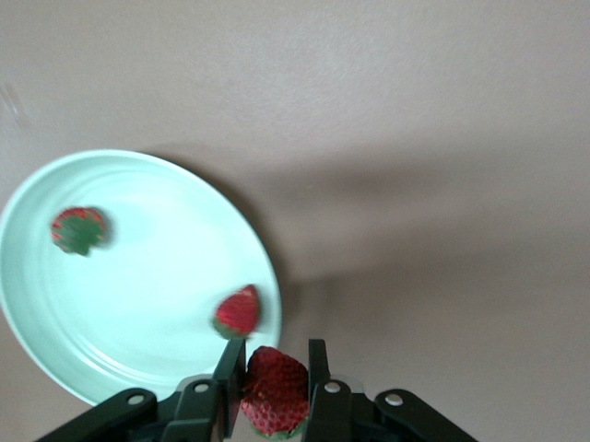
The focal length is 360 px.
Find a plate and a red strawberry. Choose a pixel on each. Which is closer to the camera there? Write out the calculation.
Plate: pixel (113, 319), depth ~ 26.6 cm
Red strawberry: pixel (238, 312), depth ~ 22.8 cm
Depths: 22.8 < 26.6
Answer: red strawberry
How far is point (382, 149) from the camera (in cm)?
21.4
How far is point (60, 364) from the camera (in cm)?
26.4
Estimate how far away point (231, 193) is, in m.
0.233
